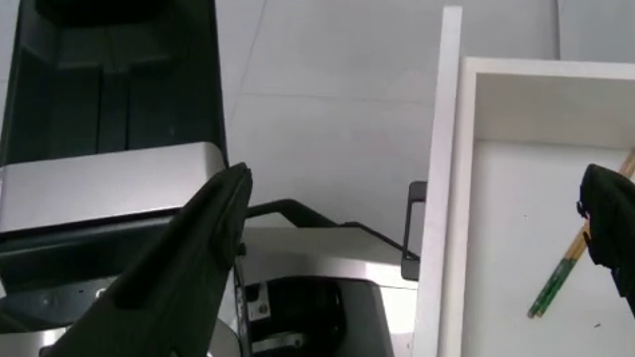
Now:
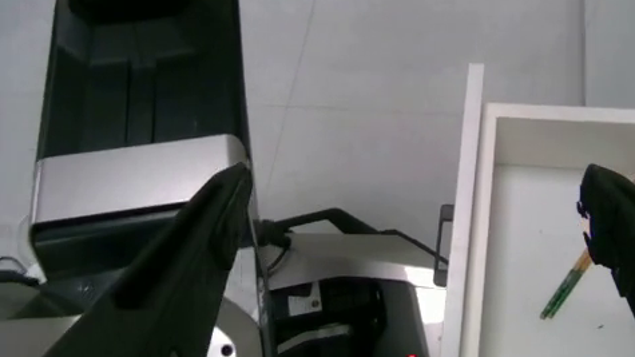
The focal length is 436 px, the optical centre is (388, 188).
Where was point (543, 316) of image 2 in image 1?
[531, 314]
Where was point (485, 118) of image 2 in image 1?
[464, 74]
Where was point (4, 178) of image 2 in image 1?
out of view
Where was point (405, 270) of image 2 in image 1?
[367, 268]
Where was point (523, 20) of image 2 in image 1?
[494, 4]
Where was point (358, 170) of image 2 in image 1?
[317, 161]
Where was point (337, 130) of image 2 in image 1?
[294, 118]
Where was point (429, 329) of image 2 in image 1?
[396, 335]
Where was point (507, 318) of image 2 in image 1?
[489, 318]
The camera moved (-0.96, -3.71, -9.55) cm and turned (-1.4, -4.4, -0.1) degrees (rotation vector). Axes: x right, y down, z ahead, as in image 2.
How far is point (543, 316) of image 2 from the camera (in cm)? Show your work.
Match in image 1: (531, 314)
Lens distortion: small
Corrected for the turn = (531, 314) rotated by (1.4, 4.4, 0.1) degrees = (568, 306)
Parallax in x = 568 - 543 = 25 px
Pixels from centre = 568 - 388 = 180 px
Depth = (focal length × move right - pixels from centre × move ahead) / parallax = (436 × (-0.96) - 180 × (-9.55)) / 25 = (-418.56 - (-1719)) / 25 = 1300.44 / 25 = 52.0 cm
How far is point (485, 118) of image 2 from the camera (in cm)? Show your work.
Match in image 1: (464, 74)
Lens distortion: small
Corrected for the turn = (464, 74) rotated by (1.4, 4.4, 0.1) degrees = (500, 61)
Parallax in y = 61 - 118 = -57 px
Pixels from centre = 61 - 188 = -127 px
Depth = (focal length × move down - pixels from centre × move ahead) / parallax = (436 × (-3.71) - (-127) × (-9.55)) / (-57) = (-1617.56 - 1212.85) / (-57) = -2830.41 / (-57) = 49.7 cm
